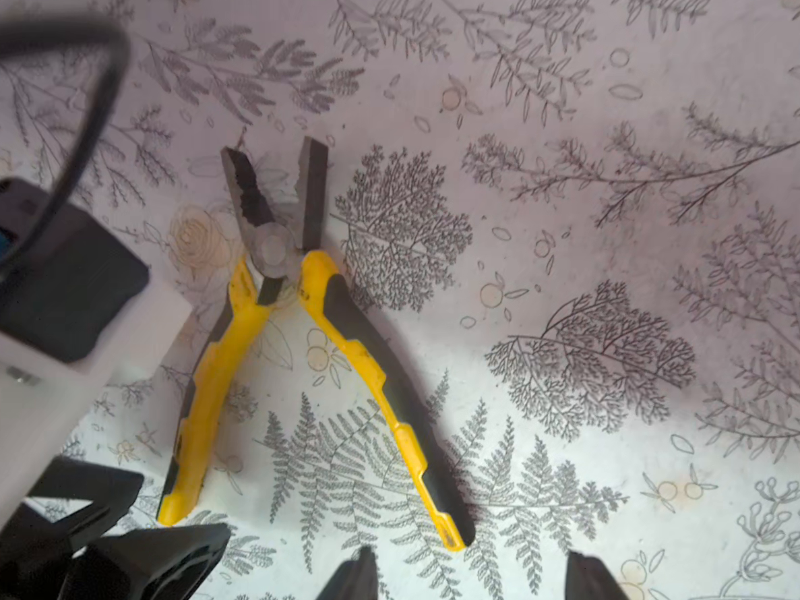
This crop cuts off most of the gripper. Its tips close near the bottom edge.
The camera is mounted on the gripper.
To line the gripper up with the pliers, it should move 7.9 cm left and 3.0 cm up.
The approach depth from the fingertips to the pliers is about 11.0 cm.
